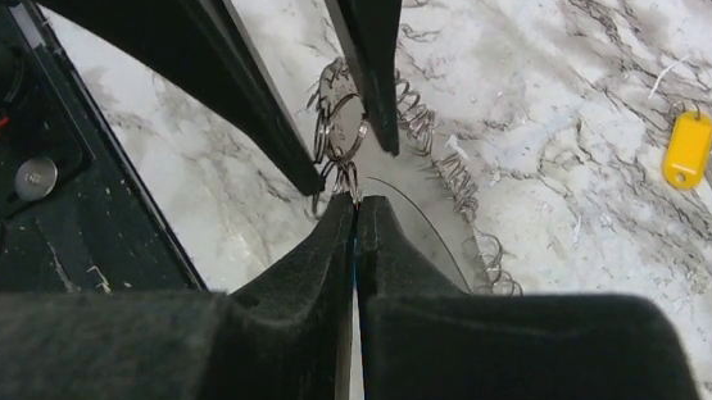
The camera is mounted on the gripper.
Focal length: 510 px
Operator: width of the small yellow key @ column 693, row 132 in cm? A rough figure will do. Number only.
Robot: 2
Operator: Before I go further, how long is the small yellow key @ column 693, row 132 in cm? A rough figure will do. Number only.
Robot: 5
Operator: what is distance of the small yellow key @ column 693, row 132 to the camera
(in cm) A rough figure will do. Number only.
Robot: 30
